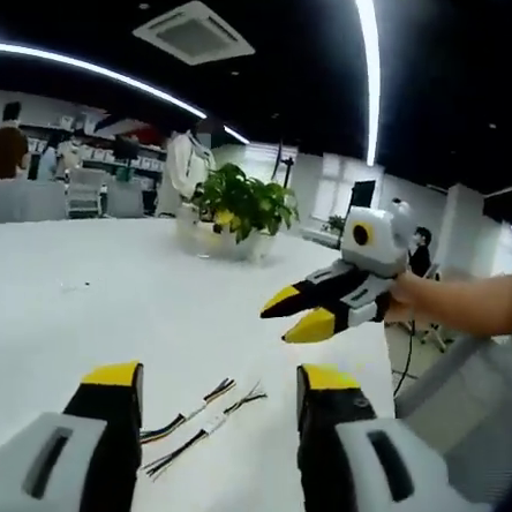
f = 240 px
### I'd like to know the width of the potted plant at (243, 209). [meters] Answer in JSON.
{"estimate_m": 0.315}

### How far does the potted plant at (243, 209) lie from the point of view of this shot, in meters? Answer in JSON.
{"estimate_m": 0.794}

